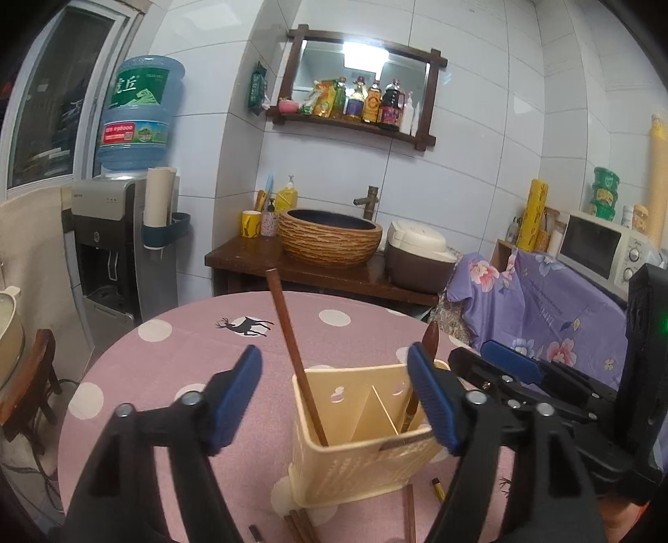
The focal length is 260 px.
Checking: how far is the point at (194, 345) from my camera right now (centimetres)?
Roughly 38.4 centimetres from the viewpoint.
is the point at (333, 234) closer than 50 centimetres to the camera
Nope.
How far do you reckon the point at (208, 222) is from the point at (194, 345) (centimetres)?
Around 55.2 centimetres, point to point.
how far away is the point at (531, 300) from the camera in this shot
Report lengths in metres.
Close to 0.836 metres.
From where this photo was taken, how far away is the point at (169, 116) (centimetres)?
Depth: 57.4 centimetres.
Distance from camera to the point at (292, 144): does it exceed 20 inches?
Yep.
